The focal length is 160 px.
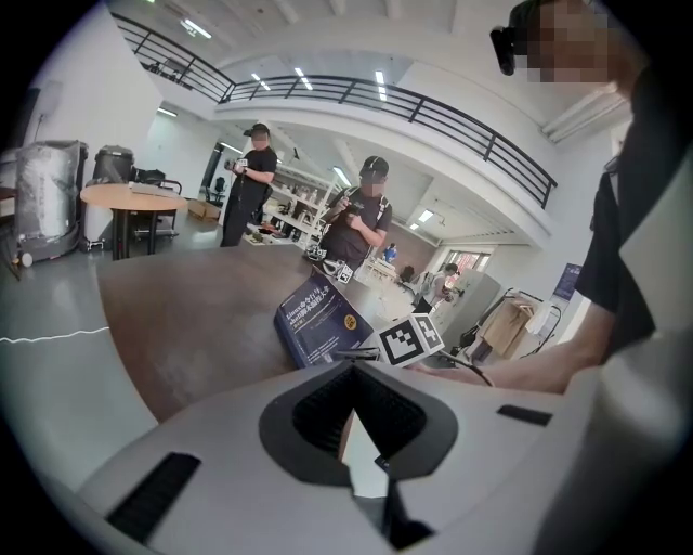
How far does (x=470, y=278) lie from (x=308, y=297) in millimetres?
3236

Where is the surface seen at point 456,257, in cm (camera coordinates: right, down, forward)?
(335.1, -71.2, 458.6)

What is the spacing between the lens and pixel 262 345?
1.211ft

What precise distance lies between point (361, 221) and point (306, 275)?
0.563m

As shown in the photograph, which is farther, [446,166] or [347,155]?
[347,155]

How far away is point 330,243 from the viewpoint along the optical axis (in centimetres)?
122.5

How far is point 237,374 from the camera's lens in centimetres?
27.0

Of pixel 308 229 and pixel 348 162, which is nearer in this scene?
pixel 308 229

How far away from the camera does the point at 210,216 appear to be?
2.633 m

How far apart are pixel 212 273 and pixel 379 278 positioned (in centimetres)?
520.1

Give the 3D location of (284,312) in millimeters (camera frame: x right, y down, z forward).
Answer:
(-194, 97, 464)

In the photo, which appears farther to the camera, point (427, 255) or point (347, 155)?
point (427, 255)

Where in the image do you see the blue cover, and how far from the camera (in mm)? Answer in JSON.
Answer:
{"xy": [319, 324], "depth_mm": 405}

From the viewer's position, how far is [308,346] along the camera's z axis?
15.27 inches

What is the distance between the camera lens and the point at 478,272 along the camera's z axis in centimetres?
248.3

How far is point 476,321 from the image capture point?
2.391 m

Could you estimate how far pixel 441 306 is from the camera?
3.250 metres

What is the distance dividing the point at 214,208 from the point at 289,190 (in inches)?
68.52
